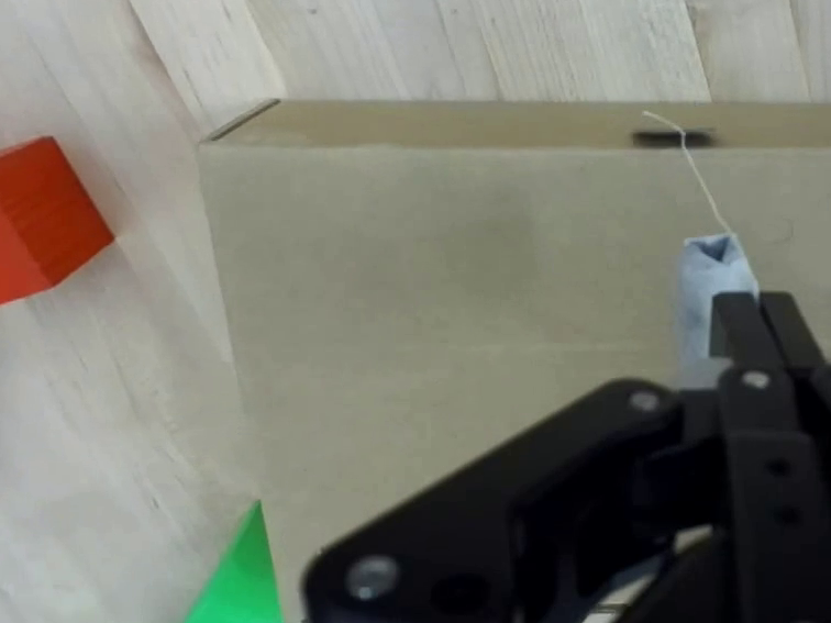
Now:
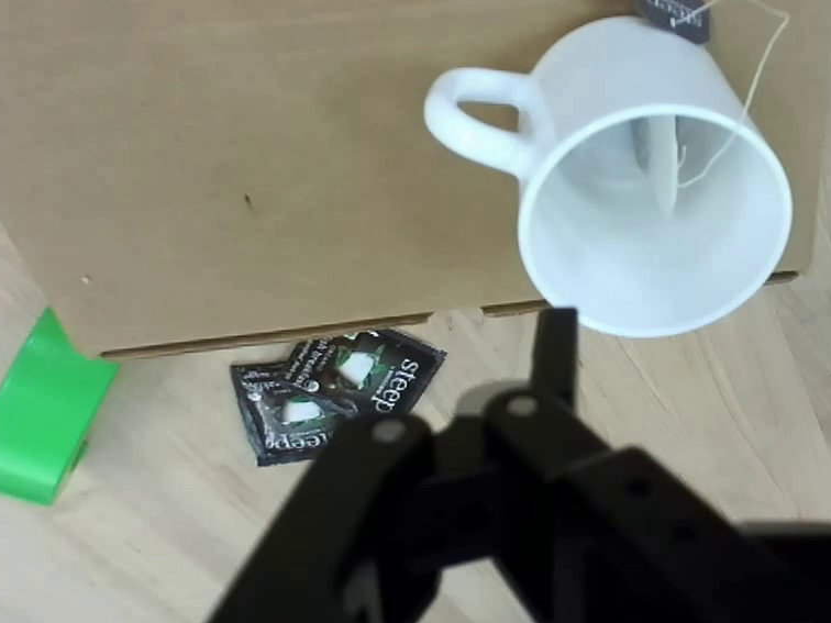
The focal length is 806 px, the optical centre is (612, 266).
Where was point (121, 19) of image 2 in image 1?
[439, 333]
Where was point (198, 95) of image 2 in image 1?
[485, 399]
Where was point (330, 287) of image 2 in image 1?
hidden
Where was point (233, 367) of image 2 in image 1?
hidden
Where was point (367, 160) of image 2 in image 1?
hidden
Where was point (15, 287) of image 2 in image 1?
[188, 517]
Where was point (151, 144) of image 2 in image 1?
[426, 438]
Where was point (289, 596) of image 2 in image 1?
on the gripper
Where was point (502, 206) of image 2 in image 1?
hidden
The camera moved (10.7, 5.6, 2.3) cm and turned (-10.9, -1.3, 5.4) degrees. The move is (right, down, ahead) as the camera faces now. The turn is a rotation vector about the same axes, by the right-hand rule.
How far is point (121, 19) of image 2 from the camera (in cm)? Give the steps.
Match in image 1: (439, 333)
Lens distortion: small
With the camera's turn undone = (439, 333) rotated by (10.9, 1.3, -5.4) degrees = (458, 195)
Disparity in x = 458 − 121 = 337 px
Pixels from centre = 458 − 612 = -154 px
Depth = (focal length × move right − pixels from centre × move ahead) / disparity = (806 × 10.7 − (-154) × 2.3) / 337 = (8624.2 − (-354.2)) / 337 = 8978.4 / 337 = 26.6 cm
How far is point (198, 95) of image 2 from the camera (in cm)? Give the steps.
Match in image 1: (485, 399)
Lens distortion: small
With the camera's turn undone = (485, 399) rotated by (10.9, 1.3, -5.4) degrees = (511, 255)
Disparity in x = 511 − 198 = 313 px
Pixels from centre = 511 − 612 = -101 px
Depth = (focal length × move right − pixels from centre × move ahead) / disparity = (806 × 10.7 − (-101) × 2.3) / 313 = (8624.2 − (-232.3)) / 313 = 8856.5 / 313 = 28.3 cm
